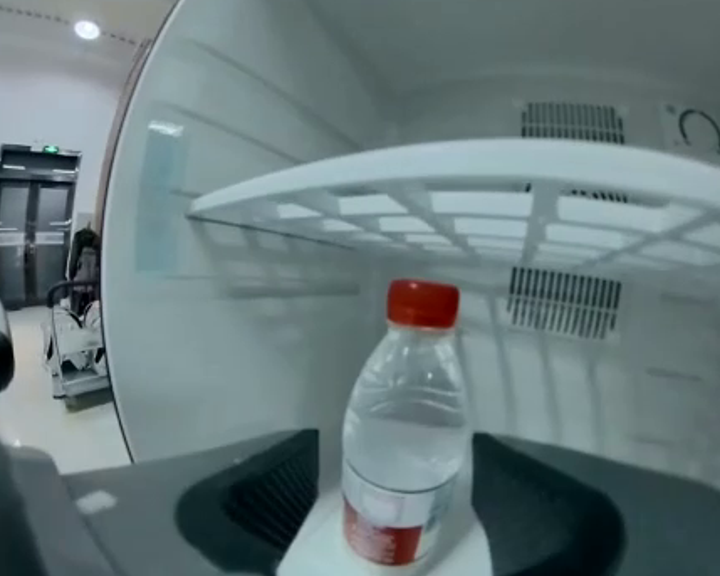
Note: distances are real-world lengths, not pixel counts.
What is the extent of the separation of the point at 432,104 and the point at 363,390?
10.30 inches

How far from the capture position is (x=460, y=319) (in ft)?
0.67

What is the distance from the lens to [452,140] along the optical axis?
20.8 centimetres

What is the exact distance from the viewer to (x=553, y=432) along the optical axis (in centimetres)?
15.4

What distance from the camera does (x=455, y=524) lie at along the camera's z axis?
135 millimetres

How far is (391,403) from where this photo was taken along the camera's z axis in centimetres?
9.9

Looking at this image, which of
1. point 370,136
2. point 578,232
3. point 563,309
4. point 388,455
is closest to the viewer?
point 578,232

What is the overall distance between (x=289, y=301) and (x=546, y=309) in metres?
0.19

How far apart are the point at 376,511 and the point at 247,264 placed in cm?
14.5

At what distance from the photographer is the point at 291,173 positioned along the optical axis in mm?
69

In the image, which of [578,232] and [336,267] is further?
[336,267]

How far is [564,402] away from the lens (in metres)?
0.15

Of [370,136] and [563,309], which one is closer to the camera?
[563,309]

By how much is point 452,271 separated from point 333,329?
113 mm

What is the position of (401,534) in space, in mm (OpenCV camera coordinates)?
(17, 116, 86)

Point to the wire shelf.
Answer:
(558, 204)

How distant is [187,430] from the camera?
11.5cm

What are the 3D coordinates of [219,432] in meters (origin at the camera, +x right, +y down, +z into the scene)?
(-0.087, 0.084, 0.130)
